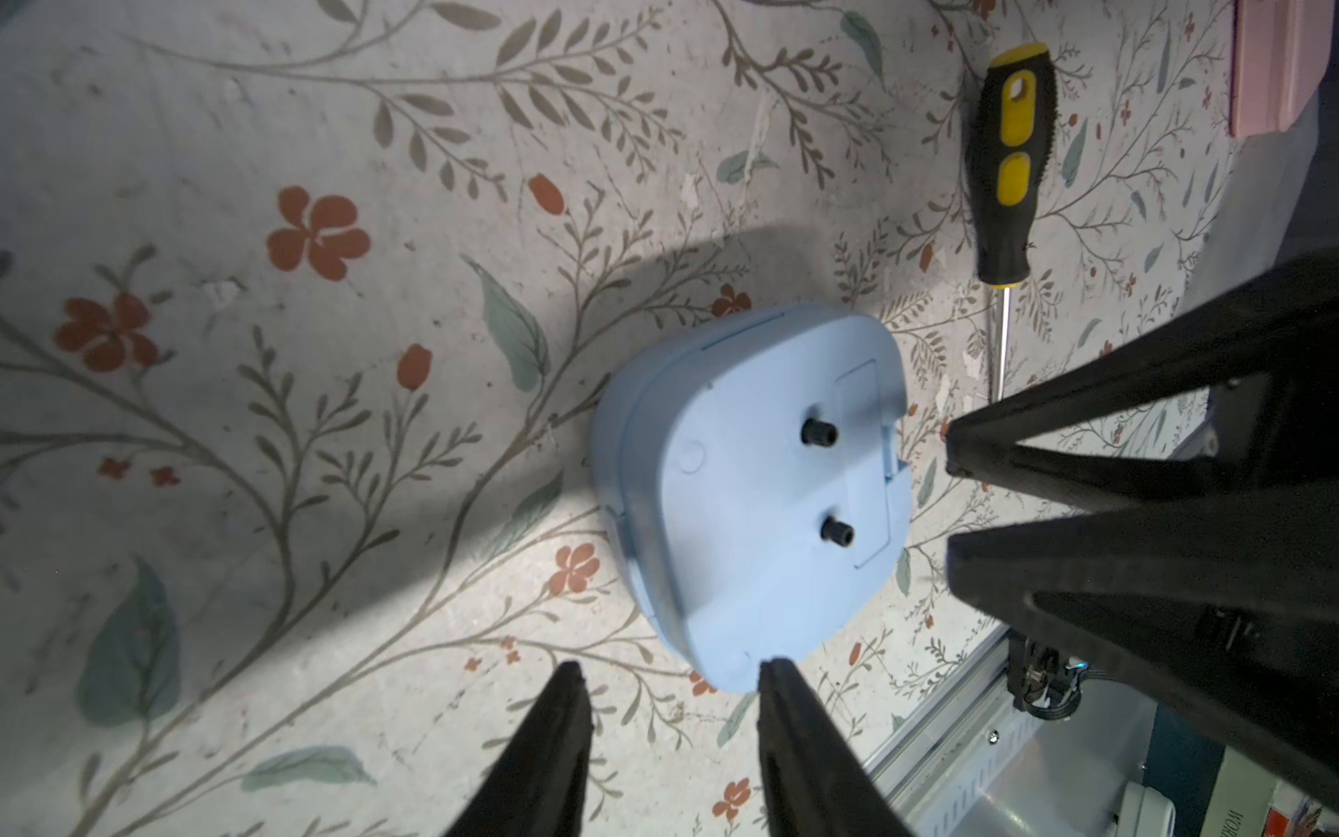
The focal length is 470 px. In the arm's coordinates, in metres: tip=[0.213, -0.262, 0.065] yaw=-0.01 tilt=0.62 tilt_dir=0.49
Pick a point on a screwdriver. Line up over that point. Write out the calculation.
Screwdriver: pixel (1011, 137)
Spot straight below the gripper: (580, 579)
Gap right in the image: about 0.166 m
Gap up in the image: about 0.131 m
Image right, in the arm's axes = (cos(yaw), sin(yaw)) = (cos(-0.01), sin(-0.01)) = (1.000, -0.010)
Image up, in the arm's axes = (-sin(yaw), cos(yaw)) = (0.010, 1.000)
Move = gap right * image right + gap up * image up = 0.166 * (1.000, -0.010) + 0.131 * (0.010, 1.000) = (0.167, 0.129) m
New position = tip + move = (0.213, -0.262) + (0.167, 0.129) = (0.380, -0.133) m
Length of the move = sqrt(0.167^2 + 0.129^2) = 0.211 m
Lined up already (within 0.02 m)? 0.211 >= 0.02, so no
